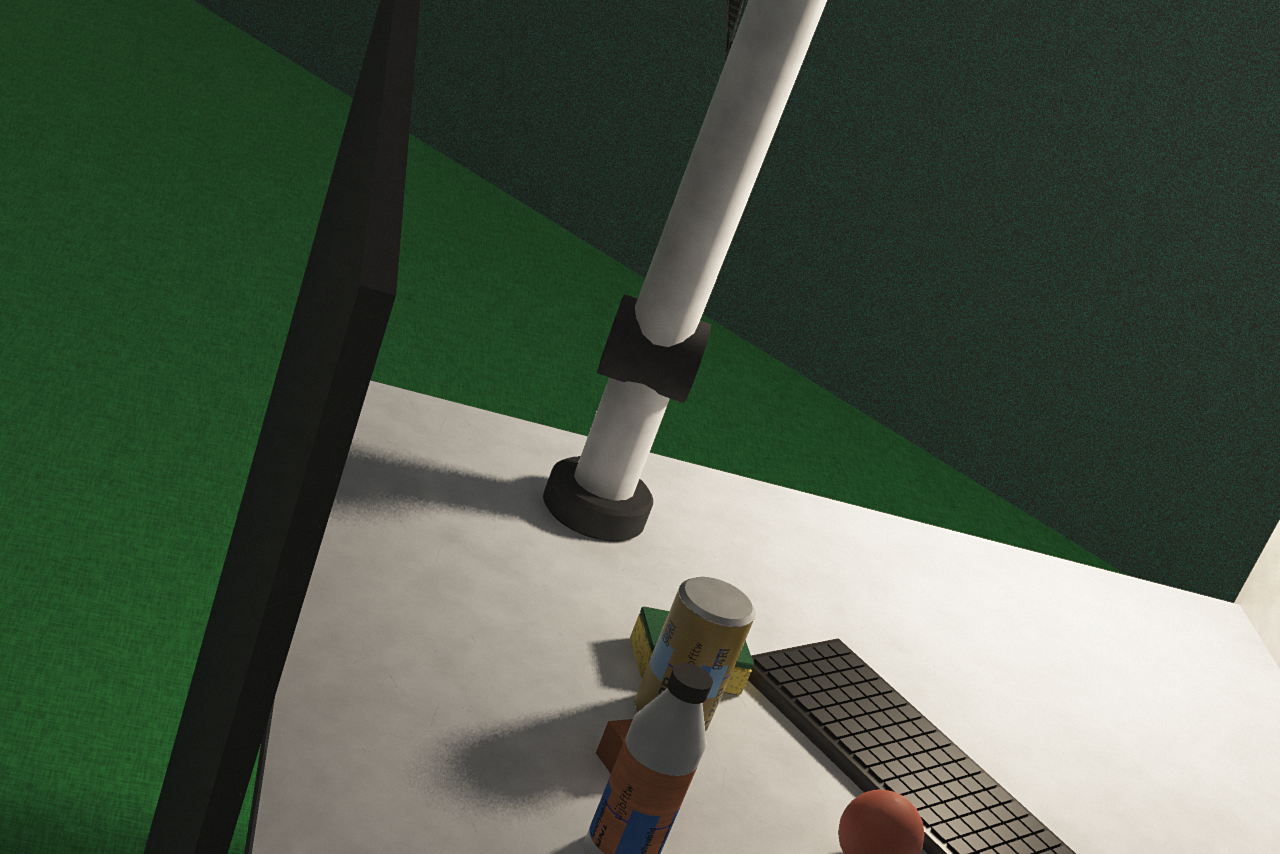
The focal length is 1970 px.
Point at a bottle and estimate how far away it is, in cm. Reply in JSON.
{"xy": [653, 769], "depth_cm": 139.5}
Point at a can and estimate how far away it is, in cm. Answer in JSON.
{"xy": [700, 638], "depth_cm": 157.2}
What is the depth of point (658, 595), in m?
1.810
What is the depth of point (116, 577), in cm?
282.4
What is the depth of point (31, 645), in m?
2.628
